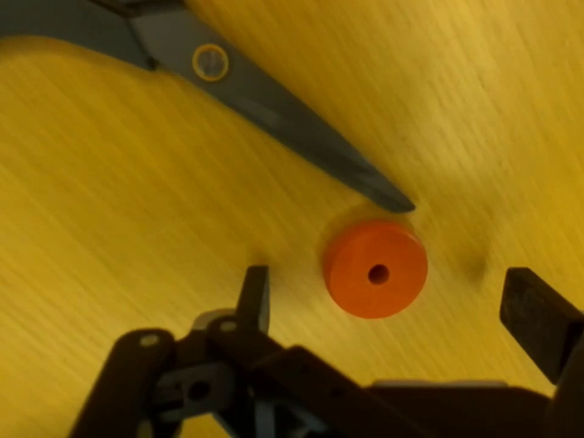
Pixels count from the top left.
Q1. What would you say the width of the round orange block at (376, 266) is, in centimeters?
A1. I'd say 3.7 cm.

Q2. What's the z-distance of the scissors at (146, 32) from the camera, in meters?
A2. I'd say 0.124 m.

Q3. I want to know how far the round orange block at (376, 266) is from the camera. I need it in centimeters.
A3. The camera is 16.3 cm from the round orange block at (376, 266).

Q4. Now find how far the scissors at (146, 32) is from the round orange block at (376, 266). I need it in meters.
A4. 0.106 m or so.

